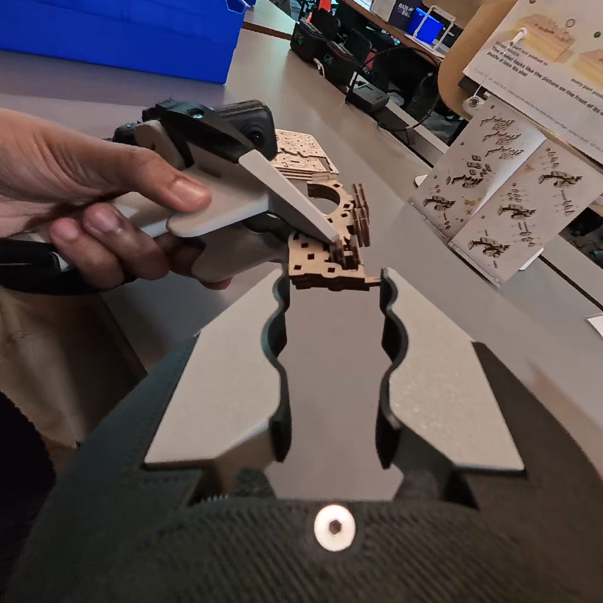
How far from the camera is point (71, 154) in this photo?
164mm

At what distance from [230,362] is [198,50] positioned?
51.5cm

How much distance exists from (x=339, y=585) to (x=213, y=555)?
1.8 centimetres

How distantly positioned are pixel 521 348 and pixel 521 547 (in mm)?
370

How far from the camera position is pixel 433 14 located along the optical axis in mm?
1710

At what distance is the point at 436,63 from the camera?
1.521 meters

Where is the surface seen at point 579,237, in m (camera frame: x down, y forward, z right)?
(-0.614, 2.906, 2.690)

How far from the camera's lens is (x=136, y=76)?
43.3cm

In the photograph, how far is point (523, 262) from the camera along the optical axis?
0.383 meters

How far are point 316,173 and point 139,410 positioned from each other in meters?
0.393

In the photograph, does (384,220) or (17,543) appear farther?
(384,220)

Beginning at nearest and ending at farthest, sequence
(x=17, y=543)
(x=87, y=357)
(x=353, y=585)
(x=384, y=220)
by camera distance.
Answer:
(x=353, y=585), (x=17, y=543), (x=87, y=357), (x=384, y=220)

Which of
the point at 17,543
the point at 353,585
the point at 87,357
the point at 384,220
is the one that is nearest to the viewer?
the point at 353,585

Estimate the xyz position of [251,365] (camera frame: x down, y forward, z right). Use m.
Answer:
(0.016, 0.086, -0.012)

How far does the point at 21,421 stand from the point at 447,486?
0.254 meters

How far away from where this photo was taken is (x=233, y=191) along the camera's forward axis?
0.169 metres

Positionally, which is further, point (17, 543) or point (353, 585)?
point (17, 543)

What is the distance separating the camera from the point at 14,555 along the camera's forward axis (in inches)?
6.27

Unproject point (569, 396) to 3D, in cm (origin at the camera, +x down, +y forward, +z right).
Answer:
(10.0, 32.0, 28.4)

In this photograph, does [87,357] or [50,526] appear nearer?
[50,526]

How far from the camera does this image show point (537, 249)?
37.5 centimetres

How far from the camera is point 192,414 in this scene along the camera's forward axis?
0.244ft

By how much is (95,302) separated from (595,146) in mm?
527
